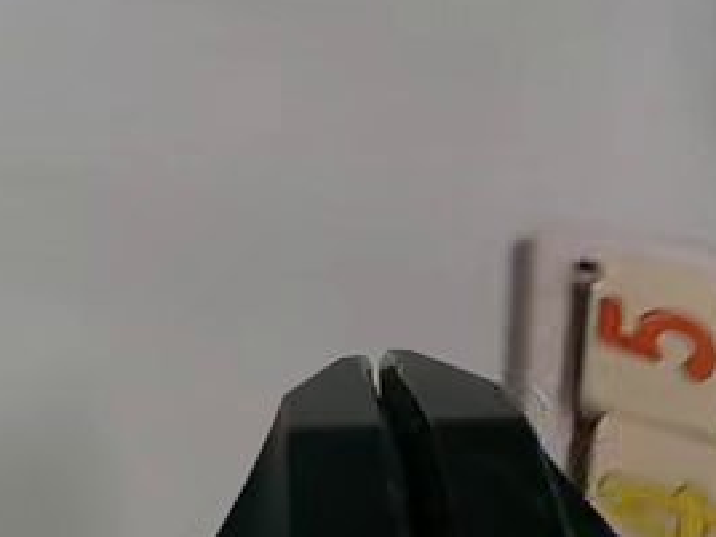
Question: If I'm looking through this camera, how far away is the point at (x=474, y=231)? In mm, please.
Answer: roughly 208 mm

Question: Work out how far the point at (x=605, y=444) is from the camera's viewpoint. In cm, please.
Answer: roughly 17.7 cm

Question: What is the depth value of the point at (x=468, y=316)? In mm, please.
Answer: roughly 193 mm

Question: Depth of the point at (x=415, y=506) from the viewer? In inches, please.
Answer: roughly 2.9 in

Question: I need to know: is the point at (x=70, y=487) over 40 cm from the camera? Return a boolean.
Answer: false

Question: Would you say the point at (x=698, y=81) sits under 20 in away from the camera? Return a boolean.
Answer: true

